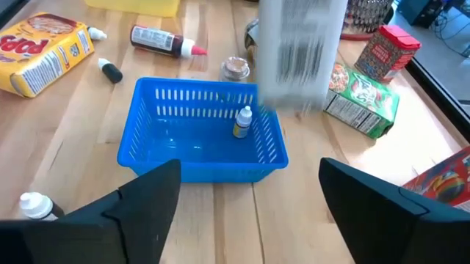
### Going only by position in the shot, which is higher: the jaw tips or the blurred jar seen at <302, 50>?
the blurred jar seen at <302, 50>

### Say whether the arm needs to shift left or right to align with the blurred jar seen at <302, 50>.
right

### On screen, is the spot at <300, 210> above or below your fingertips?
below

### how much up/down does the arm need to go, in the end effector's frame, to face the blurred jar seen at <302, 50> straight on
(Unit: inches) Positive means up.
2.0

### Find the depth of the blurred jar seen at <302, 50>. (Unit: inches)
5.6

